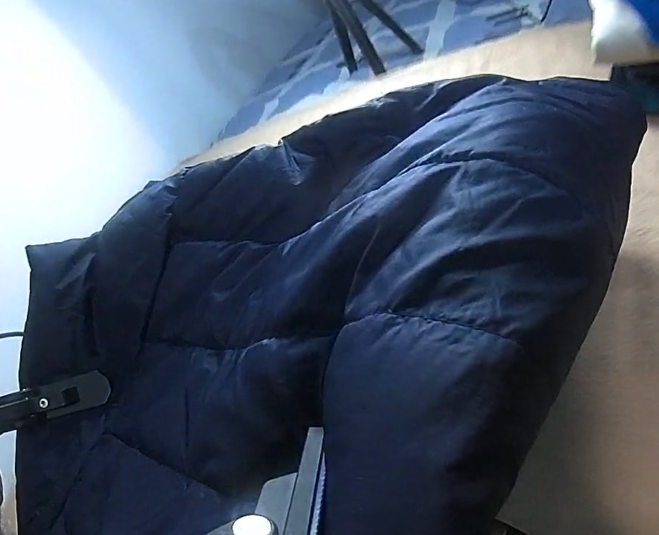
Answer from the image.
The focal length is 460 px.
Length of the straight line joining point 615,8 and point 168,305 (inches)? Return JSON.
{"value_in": 12.7}
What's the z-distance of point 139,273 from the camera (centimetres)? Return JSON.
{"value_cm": 23.9}
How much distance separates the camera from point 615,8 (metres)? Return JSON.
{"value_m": 0.218}
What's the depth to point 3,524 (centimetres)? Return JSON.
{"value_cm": 24.8}
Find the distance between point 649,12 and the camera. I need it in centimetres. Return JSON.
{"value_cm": 18.9}
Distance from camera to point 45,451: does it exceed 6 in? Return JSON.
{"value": true}
